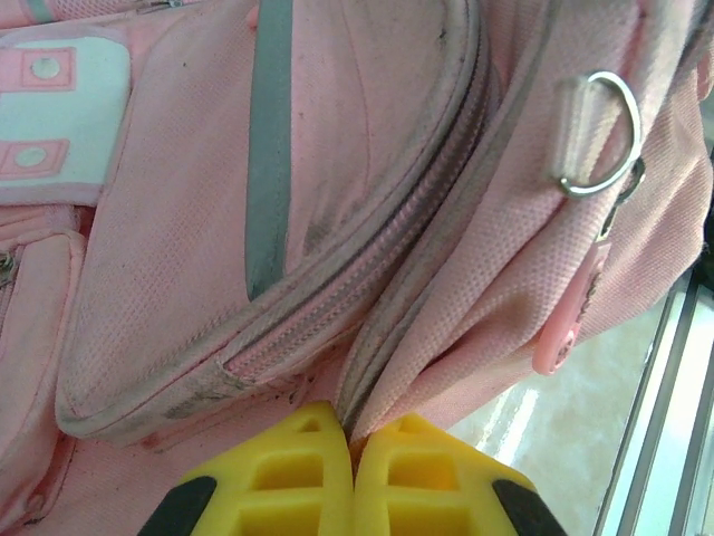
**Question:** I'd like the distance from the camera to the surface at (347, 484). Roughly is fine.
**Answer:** 6 centimetres

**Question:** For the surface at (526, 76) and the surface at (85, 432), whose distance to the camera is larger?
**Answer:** The surface at (85, 432)

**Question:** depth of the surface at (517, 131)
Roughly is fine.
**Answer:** 7 centimetres

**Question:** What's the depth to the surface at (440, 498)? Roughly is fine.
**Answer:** 6 centimetres

